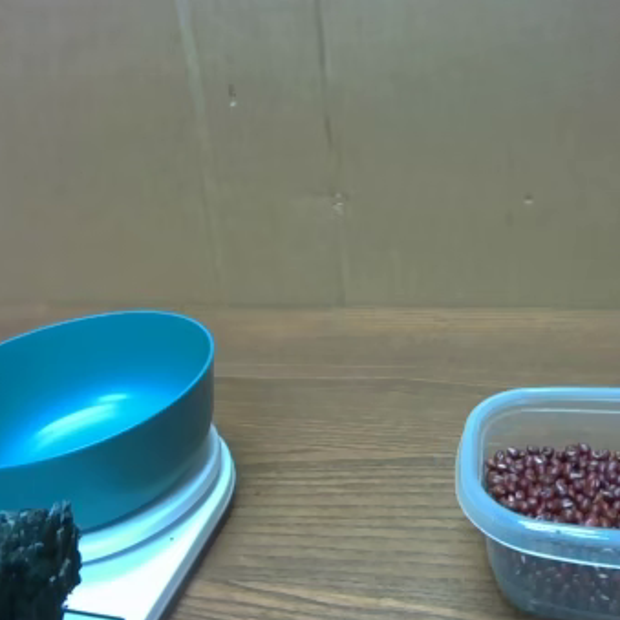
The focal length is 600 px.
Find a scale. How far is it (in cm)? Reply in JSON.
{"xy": [141, 553], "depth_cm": 31.3}
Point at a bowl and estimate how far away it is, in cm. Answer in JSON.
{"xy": [68, 417], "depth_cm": 39.7}
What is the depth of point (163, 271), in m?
0.684
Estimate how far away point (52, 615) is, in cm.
8.7
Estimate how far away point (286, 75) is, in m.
0.569
